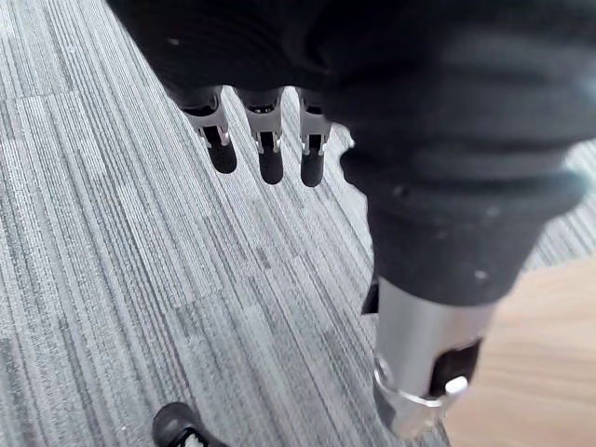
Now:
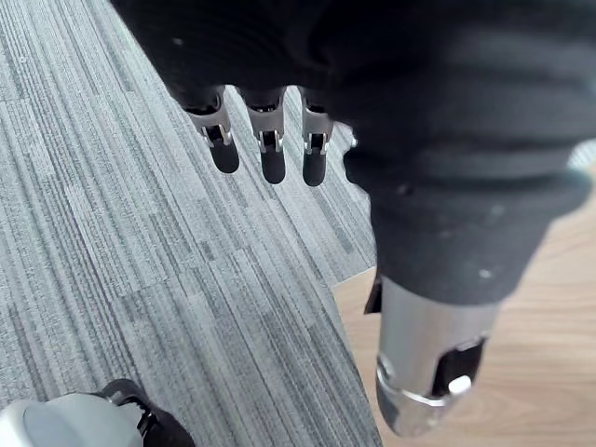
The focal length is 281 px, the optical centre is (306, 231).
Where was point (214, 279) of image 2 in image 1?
[271, 290]
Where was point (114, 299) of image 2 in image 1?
[167, 310]
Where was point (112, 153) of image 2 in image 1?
[164, 149]
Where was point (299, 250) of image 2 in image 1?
[360, 259]
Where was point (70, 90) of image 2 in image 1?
[120, 82]
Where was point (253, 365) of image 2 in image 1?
[315, 390]
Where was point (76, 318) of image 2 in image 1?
[129, 331]
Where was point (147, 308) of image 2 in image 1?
[202, 322]
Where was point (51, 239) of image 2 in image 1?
[103, 243]
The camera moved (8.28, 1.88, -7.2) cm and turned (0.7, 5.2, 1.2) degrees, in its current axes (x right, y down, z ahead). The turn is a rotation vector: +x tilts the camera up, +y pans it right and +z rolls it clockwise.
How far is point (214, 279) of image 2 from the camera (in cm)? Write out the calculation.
Match in image 1: (271, 290)
Lens distortion: small
With the camera's turn undone = (271, 290) rotated by (-0.7, -5.2, -1.2) degrees = (246, 296)
Shift in x = 246 - 214 = 32 px
Pixels from centre = 246 - 306 = -60 px
Depth = (focal length × move right - pixels from centre × move ahead) / shift = (281 × 8.28 - (-60) × (-7.2)) / 32 = (2326.68 - 432) / 32 = 1894.68 / 32 = 59.2 cm
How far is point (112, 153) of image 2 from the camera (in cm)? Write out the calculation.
Match in image 1: (164, 149)
Lens distortion: small
With the camera's turn undone = (164, 149) rotated by (-0.7, -5.2, -1.2) degrees = (129, 152)
Shift in x = 129 - 112 = 17 px
Pixels from centre = 129 - 306 = -177 px
Depth = (focal length × move right - pixels from centre × move ahead) / shift = (281 × 8.28 - (-177) × (-7.2)) / 17 = (2326.68 - 1274.4) / 17 = 1052.28 / 17 = 61.9 cm
